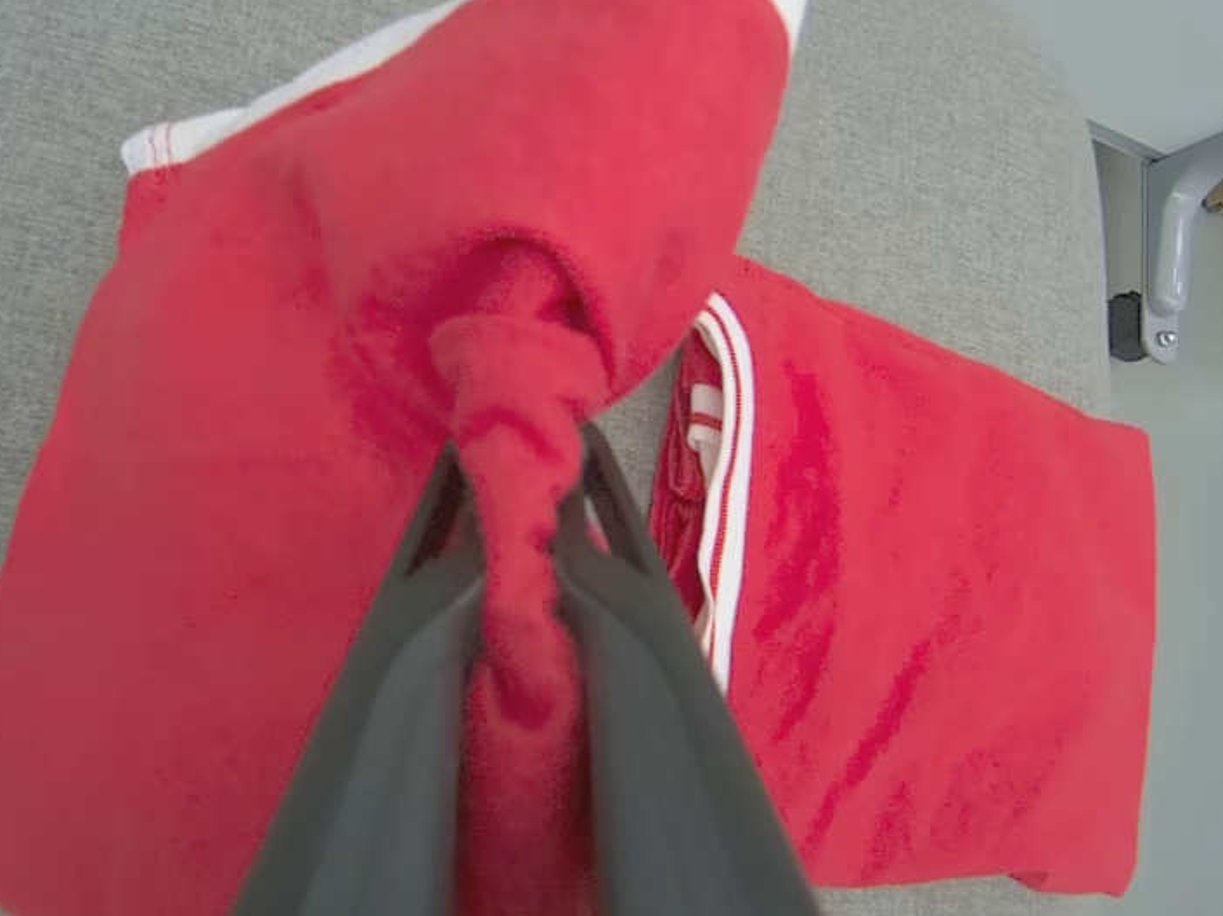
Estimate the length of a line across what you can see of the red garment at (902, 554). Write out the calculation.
True size ≈ 16.8 cm
Edges: (894, 882), (909, 333)
Size in pixels = √((909 − 894)² + (882 − 333)²) = 549 px
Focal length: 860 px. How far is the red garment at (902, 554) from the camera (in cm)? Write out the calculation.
Distance = focal length × true size / size in pixels = 860 × 16.8 / 549 = 26.3 cm
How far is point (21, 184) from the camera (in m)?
0.21
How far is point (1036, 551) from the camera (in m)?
0.28
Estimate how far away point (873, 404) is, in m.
0.27
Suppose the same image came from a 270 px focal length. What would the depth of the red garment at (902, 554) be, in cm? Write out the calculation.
Distance = focal length × true size / size in pixels = 270 × 16.8 / 549 = 8.3 cm
